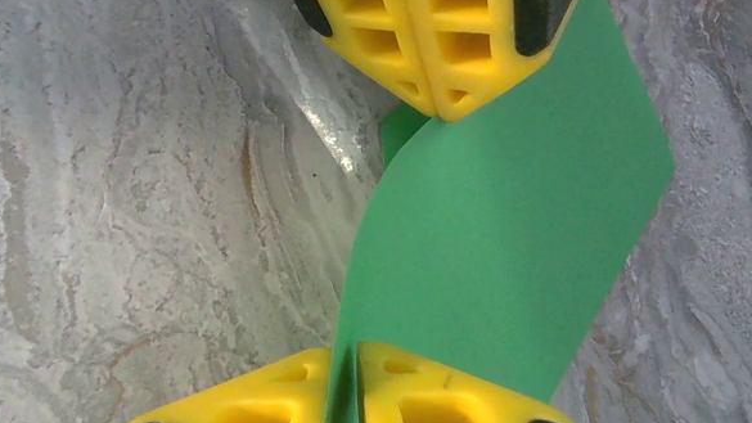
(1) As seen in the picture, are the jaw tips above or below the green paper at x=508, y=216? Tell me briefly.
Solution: In the picture, the jaw tips are below the green paper at x=508, y=216.
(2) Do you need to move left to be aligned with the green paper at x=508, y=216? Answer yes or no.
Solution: No
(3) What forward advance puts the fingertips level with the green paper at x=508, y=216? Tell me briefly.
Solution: Looks like 6.9 cm.
